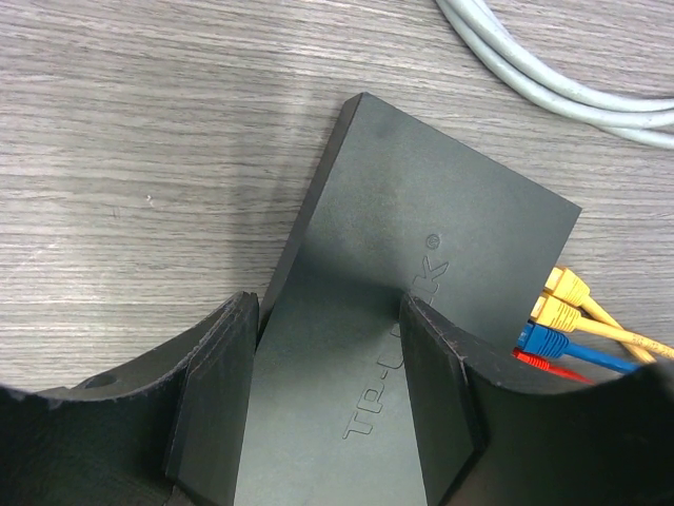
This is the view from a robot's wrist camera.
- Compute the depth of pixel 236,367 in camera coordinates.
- 11.6 centimetres
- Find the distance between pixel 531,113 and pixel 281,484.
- 17.9 centimetres
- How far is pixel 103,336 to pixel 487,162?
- 15.4 centimetres
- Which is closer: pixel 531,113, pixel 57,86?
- Pixel 57,86
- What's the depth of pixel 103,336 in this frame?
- 15.3 centimetres
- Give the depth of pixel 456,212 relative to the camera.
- 14.7 centimetres
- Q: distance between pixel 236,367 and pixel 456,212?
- 9.0 centimetres
